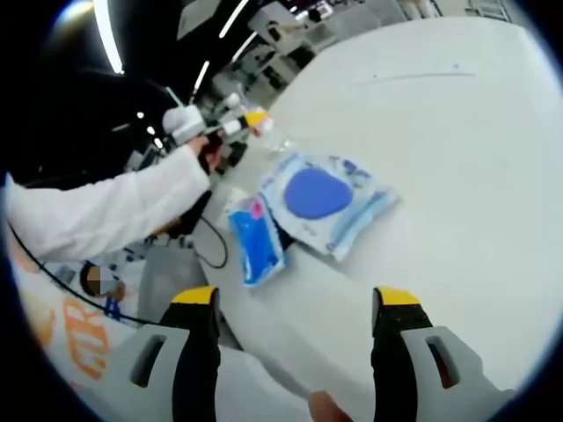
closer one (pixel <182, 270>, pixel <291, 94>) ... pixel <182, 270>
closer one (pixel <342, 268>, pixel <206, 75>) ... pixel <342, 268>
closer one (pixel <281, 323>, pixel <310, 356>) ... pixel <310, 356>
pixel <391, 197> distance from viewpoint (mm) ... 177
